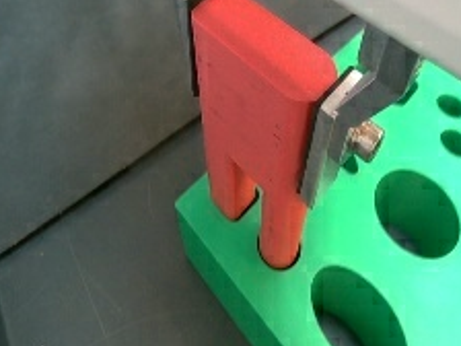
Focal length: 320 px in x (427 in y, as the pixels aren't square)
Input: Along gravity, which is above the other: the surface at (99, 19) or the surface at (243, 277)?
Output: The surface at (99, 19)
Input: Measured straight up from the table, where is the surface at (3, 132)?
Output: 2.1 inches
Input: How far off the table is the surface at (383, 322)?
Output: 1.5 inches
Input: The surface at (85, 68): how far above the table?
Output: 2.4 inches
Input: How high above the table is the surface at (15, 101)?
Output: 2.5 inches
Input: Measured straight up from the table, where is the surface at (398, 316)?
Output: 2.0 inches
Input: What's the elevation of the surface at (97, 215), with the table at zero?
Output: 0.0 inches
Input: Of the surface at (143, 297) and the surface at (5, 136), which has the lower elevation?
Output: The surface at (143, 297)
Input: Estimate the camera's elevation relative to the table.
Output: 8.8 inches
